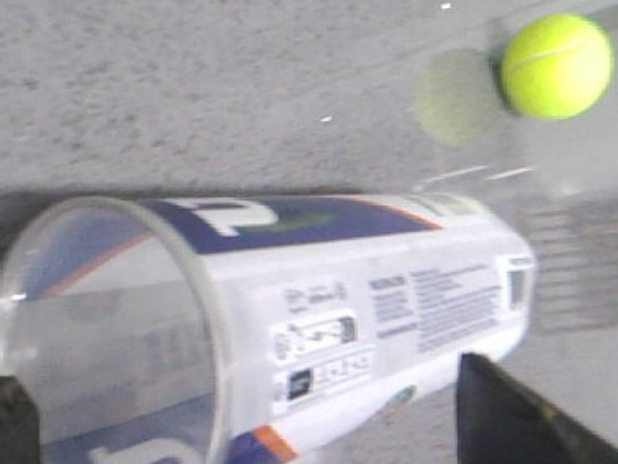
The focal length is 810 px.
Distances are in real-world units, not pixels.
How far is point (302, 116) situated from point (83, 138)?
116mm

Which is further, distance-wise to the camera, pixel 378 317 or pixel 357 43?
pixel 357 43

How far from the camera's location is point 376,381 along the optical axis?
0.21 metres

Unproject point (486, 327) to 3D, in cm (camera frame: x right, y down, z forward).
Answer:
(5.6, 3.0, 26.4)

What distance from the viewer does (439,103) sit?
437 mm

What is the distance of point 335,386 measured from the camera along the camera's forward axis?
0.628 feet

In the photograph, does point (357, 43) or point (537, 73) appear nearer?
point (357, 43)

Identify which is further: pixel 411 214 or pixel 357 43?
pixel 357 43

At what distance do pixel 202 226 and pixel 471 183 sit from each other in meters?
0.30

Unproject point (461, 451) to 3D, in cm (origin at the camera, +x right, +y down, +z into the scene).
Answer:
(2.2, 3.1, 11.7)

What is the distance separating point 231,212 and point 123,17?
0.10 metres

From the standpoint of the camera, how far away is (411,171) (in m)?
0.40

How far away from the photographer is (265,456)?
176mm

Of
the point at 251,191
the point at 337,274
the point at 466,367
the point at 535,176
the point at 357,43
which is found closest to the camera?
the point at 466,367

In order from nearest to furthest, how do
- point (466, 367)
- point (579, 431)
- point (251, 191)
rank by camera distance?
point (579, 431), point (466, 367), point (251, 191)

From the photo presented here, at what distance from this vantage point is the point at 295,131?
32.3 centimetres

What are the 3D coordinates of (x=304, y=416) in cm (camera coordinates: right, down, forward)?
(-0.1, 4.2, 18.3)

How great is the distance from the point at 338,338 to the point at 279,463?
32 millimetres

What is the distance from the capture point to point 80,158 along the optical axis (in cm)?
23.0

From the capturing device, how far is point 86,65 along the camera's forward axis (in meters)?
0.24

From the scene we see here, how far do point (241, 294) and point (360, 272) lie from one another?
49mm

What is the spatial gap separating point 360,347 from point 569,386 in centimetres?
35.5

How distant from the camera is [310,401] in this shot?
0.18 meters
